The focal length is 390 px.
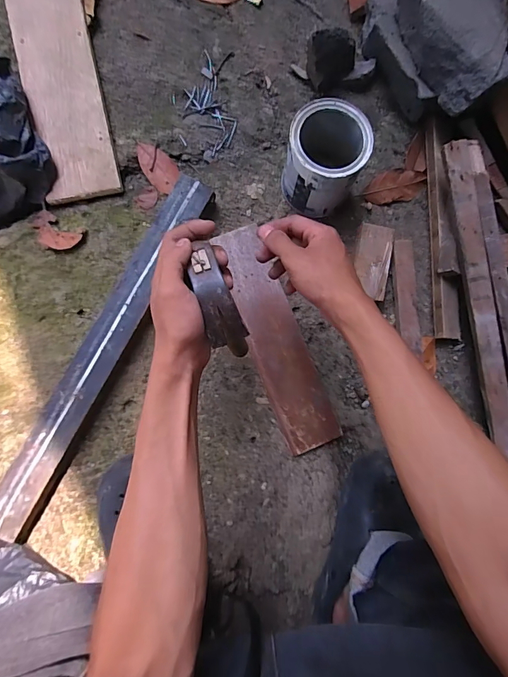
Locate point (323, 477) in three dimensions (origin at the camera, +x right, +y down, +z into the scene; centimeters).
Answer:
(10.8, 21.4, 59.9)

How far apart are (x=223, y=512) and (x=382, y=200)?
0.546 metres

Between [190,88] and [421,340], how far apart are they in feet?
1.817

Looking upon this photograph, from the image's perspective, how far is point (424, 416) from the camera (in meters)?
0.291

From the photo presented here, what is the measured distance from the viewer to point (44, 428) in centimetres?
55.0

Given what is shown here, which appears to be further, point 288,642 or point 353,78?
point 353,78

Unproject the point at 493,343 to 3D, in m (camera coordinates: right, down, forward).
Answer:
(0.344, 0.007, 0.542)

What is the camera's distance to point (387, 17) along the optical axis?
1.877ft

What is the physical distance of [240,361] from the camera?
1.992 feet

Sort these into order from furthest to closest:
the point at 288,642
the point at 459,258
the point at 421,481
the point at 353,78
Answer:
the point at 353,78, the point at 459,258, the point at 288,642, the point at 421,481

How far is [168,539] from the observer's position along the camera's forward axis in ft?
1.028

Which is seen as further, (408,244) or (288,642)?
(408,244)

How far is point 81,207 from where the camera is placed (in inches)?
24.54

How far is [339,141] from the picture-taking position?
56.5 centimetres

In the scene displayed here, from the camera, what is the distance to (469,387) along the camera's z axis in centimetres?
60.1

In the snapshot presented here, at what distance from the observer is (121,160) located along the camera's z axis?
633mm

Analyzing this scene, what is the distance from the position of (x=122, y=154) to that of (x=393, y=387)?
0.566 meters

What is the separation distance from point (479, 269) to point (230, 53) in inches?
20.96

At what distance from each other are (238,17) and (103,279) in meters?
0.495

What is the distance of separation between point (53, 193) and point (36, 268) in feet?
0.382

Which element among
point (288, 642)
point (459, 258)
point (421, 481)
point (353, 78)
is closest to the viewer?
point (421, 481)

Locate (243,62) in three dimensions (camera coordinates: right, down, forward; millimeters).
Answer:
(-15, -462, 646)
